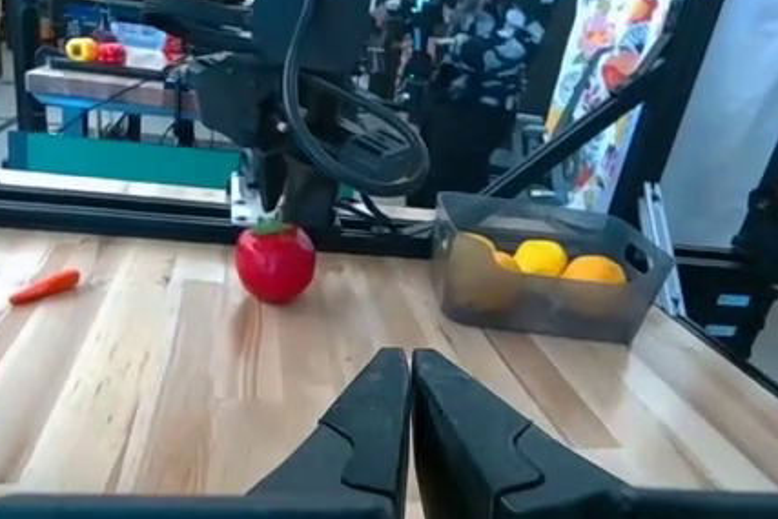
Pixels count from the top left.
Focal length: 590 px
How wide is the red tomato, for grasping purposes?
6.7 centimeters
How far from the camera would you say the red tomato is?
47.7 centimeters
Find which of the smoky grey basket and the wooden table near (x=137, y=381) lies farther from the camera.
The smoky grey basket
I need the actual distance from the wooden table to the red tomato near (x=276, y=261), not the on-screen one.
14.8 centimeters
